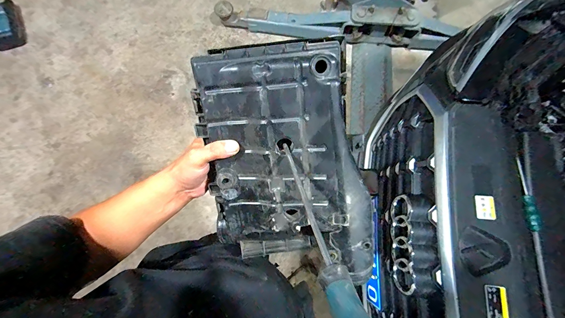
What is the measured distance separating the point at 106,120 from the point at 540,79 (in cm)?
207.3

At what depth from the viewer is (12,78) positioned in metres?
1.668

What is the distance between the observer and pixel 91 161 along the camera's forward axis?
1562mm

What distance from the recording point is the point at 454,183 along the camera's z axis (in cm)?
72.5

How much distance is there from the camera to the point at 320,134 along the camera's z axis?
31.6cm

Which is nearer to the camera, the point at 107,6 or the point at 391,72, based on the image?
the point at 391,72

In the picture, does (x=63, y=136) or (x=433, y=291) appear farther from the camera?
(x=63, y=136)

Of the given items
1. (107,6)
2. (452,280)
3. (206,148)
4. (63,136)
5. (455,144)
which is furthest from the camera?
(107,6)

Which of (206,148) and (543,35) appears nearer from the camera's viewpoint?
(206,148)

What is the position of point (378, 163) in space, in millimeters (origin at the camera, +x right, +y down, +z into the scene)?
(374, 18, 1003)

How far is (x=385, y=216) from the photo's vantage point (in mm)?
871

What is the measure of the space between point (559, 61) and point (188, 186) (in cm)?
108.1

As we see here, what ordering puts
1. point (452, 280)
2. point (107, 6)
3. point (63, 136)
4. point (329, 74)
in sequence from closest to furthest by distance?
point (329, 74) < point (452, 280) < point (63, 136) < point (107, 6)

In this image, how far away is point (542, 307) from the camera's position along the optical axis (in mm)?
614

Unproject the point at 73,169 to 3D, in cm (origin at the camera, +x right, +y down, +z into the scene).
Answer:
(-124.7, 6.0, 153.1)

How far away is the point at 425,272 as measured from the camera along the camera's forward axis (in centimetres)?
70.8

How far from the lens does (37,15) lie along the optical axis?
6.085ft

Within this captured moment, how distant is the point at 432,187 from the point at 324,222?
53.6cm

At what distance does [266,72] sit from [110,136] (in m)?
1.688

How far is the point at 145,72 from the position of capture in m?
1.716

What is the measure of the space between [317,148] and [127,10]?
221.3 centimetres

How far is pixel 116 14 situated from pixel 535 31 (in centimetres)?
234.6

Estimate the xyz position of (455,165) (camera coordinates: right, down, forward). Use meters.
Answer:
(0.494, 0.020, 0.733)
